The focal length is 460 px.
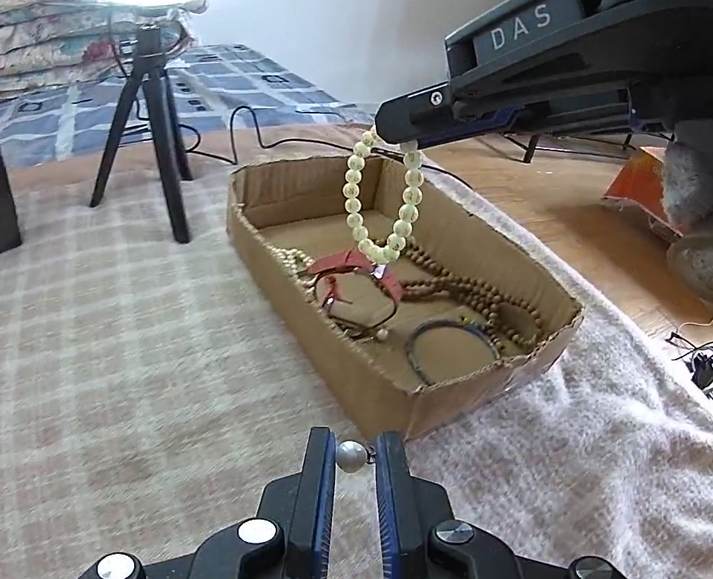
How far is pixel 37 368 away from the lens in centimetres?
24.9

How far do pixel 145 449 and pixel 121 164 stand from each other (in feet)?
1.355

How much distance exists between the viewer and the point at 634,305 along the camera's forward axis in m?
1.067

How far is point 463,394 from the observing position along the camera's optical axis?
0.232 m

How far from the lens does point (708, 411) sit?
1.024ft

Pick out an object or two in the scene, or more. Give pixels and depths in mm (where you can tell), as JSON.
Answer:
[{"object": "bracelet", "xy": [386, 203]}, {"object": "cardboard box", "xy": [428, 405], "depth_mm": 220}, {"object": "dark bangle", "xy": [450, 348]}]

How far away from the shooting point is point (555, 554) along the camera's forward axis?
0.677ft

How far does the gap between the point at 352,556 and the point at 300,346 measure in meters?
0.147

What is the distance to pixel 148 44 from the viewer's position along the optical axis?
33.1 cm

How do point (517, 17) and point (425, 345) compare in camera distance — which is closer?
point (517, 17)

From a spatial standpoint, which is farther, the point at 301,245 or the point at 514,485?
the point at 301,245

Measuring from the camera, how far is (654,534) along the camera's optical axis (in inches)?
8.70

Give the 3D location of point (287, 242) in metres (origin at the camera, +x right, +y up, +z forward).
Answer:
(-0.060, 0.041, 0.396)

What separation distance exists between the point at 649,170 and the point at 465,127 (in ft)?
5.351

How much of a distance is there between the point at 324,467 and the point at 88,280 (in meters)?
0.313

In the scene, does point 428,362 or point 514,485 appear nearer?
point 514,485

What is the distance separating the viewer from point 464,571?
66mm

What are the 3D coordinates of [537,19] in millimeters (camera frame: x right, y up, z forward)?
(41, 63, 86)
